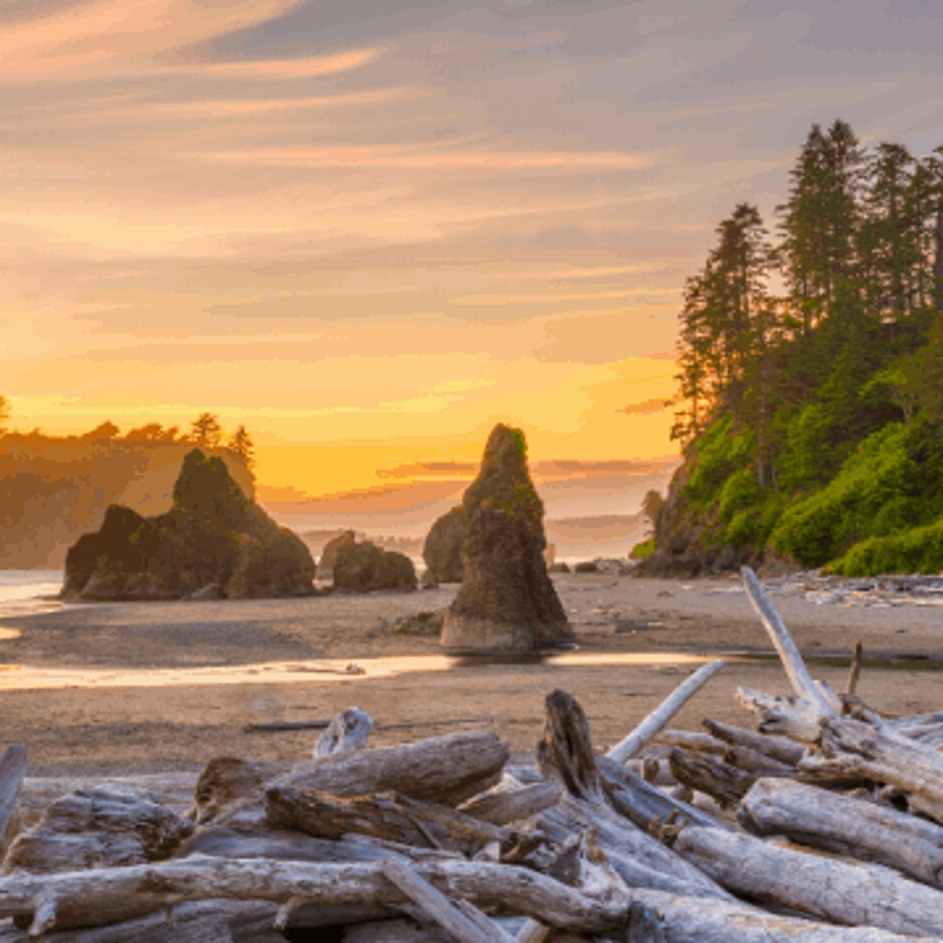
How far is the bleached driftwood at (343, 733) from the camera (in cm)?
632.0
